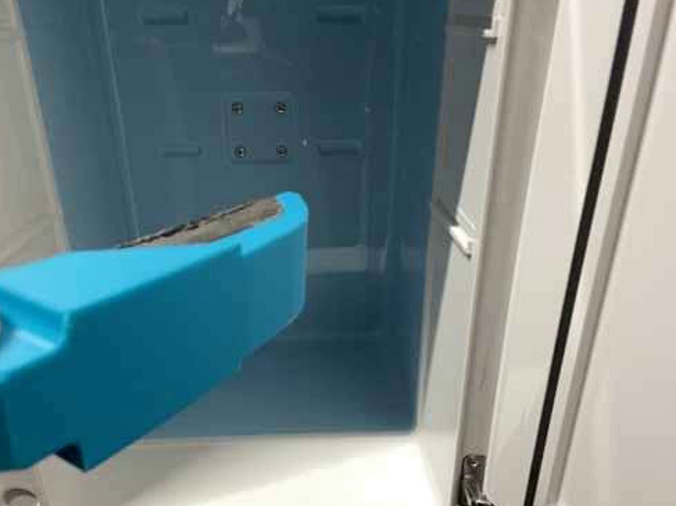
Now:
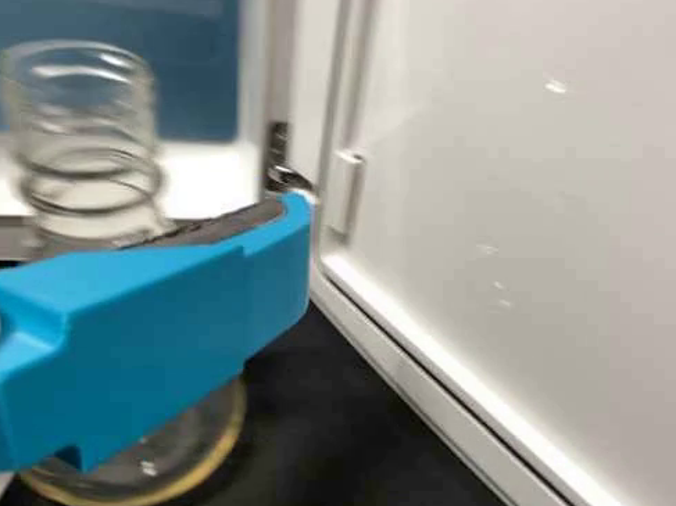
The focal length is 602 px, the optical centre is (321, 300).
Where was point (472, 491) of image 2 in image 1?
out of view
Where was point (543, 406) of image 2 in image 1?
out of view
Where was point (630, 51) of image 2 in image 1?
out of view
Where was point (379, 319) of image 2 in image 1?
out of view
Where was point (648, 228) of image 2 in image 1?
out of view
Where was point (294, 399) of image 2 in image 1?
out of view
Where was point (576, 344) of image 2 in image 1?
out of view
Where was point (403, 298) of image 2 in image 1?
out of view
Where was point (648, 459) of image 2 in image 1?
out of view
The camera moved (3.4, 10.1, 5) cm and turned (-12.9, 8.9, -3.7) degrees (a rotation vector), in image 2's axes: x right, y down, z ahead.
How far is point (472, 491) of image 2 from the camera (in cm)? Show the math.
In image 1: out of view, so can't triangulate
Depth by eye ≈ 23.1 cm
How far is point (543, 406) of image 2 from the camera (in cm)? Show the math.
In image 1: out of view, so can't triangulate
Depth by eye ≈ 20.9 cm
